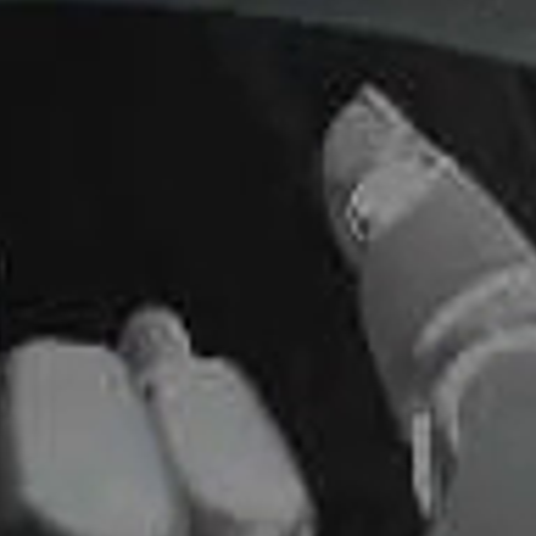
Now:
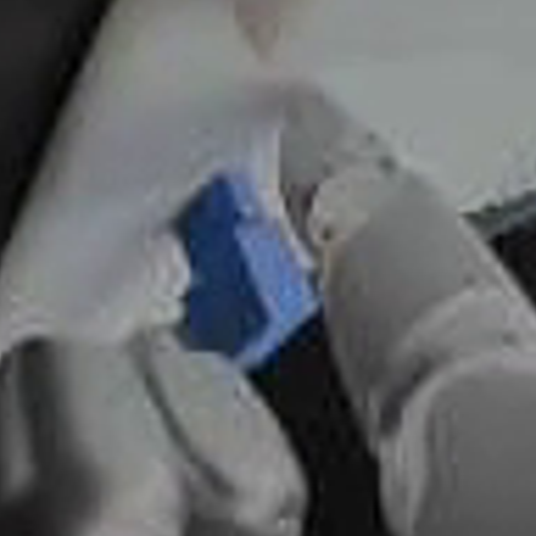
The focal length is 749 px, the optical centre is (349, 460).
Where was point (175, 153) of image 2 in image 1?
out of view
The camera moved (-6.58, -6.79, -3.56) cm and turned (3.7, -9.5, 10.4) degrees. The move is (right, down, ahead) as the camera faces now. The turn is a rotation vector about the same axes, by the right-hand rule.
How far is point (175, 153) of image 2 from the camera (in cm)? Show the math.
Same point in image 1: out of view, so can't triangulate
Estimated depth: about 11.3 cm
